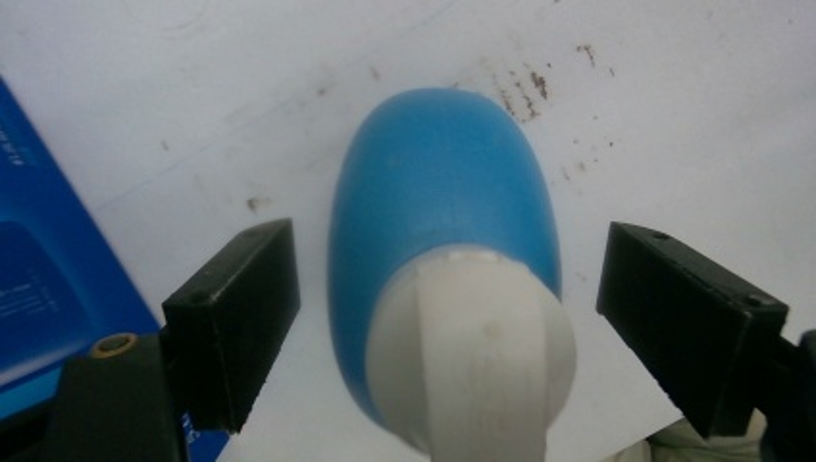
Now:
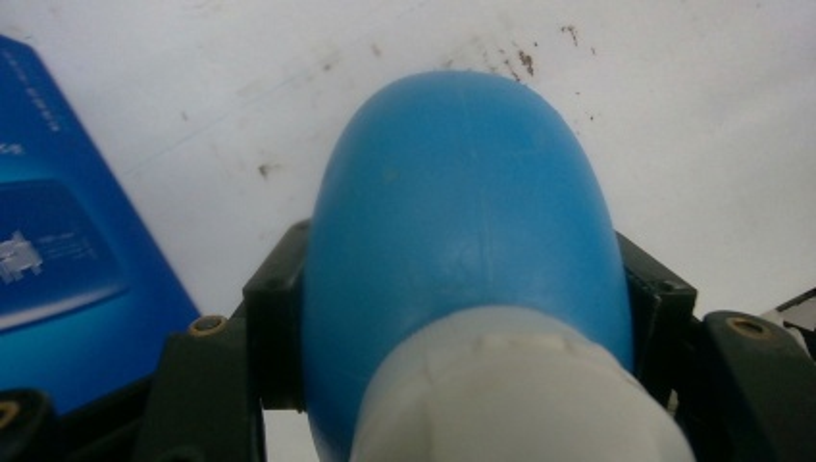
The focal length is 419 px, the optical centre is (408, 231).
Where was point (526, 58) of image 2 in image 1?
[539, 80]
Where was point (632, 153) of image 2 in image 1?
[655, 181]
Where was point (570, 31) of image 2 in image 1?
[586, 51]
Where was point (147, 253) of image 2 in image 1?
[122, 297]
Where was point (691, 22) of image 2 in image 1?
[718, 39]
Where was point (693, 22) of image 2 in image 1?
[720, 39]
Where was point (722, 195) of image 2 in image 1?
[754, 226]
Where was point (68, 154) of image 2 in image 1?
[32, 191]
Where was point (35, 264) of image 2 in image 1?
out of view
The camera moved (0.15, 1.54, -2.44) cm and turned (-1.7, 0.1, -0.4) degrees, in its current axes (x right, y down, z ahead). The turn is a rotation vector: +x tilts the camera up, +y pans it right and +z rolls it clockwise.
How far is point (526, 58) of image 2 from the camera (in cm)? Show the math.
Match in image 1: (539, 80)
Lens distortion: small
Corrected for the turn = (539, 80) rotated by (1.7, -0.1, 0.4) degrees = (541, 67)
Disparity in x = 541 - 526 = 15 px
Pixels from centre = 541 - 408 = 133 px
Depth = (focal length · move right - pixels from centre · move ahead) / disparity = (419 · 0.15 - 133 · (-2.44)) / 15 = (62.85 - (-324.52)) / 15 = 387.37 / 15 = 25.8 cm
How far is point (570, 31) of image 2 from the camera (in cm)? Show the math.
Match in image 1: (586, 51)
Lens distortion: small
Corrected for the turn = (586, 51) rotated by (1.7, -0.1, 0.4) degrees = (589, 37)
Disparity in x = 589 - 570 = 19 px
Pixels from centre = 589 - 408 = 181 px
Depth = (focal length · move right - pixels from centre · move ahead) / disparity = (419 · 0.15 - 181 · (-2.44)) / 19 = (62.85 - (-441.64)) / 19 = 504.49 / 19 = 26.6 cm
